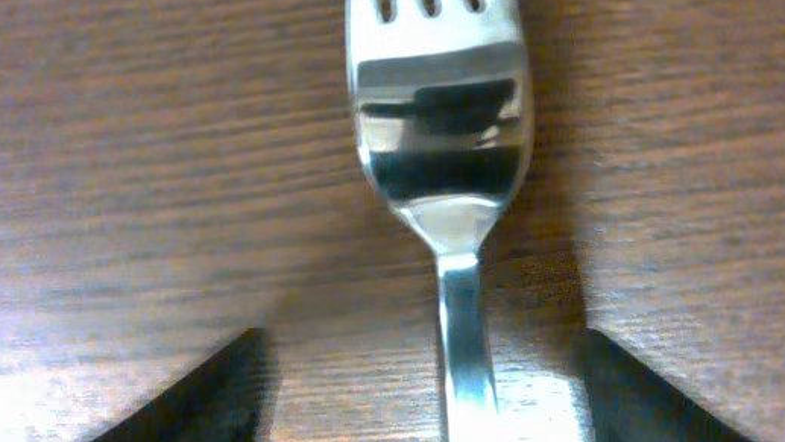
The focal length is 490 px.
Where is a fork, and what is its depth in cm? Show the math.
Pixel: (435, 64)
Edges: (367, 176), (527, 162)
Size in pixels = √((527 - 367)² + (176 - 162)²) = 161 px
Real size ≈ 2.4 cm
Depth = focal length · real size / size in pixels = 490 · 2.4 / 161 = 7.3 cm
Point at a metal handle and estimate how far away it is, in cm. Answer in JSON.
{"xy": [469, 371], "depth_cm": 9.2}
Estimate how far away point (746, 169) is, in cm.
9.1
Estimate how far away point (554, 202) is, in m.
0.092
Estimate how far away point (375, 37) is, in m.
0.073
